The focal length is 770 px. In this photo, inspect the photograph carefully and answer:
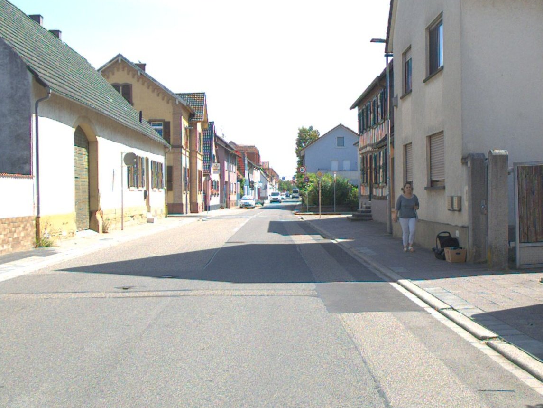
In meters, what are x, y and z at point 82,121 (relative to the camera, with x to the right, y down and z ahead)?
(-6.71, -2.79, 27.68)

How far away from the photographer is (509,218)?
632 inches

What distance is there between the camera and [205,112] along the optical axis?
7076 centimetres

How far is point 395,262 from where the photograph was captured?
16.1 meters

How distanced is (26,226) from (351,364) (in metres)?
15.9

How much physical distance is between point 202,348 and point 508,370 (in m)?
2.96

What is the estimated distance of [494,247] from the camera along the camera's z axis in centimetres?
1374

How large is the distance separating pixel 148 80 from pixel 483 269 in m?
48.0

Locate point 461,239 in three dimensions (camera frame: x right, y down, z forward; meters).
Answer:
(4.03, 0.72, 16.07)

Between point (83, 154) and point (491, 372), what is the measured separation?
24769mm

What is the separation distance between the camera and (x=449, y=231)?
17210mm

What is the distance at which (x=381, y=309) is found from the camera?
997 cm

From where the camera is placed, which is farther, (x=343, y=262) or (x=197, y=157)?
(x=197, y=157)

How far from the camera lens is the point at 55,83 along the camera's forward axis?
78.4ft

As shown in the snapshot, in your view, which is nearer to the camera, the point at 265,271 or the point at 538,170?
the point at 538,170

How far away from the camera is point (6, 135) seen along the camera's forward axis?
21972 mm

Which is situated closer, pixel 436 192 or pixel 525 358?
pixel 525 358

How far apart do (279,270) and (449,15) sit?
22.3 feet

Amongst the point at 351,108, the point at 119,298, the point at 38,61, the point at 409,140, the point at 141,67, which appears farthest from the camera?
the point at 141,67

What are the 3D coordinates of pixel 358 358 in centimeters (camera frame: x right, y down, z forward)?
(82, 139, 720)

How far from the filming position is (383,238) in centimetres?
2424

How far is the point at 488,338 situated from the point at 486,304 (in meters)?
2.20

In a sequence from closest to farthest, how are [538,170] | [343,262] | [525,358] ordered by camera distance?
1. [525,358]
2. [538,170]
3. [343,262]
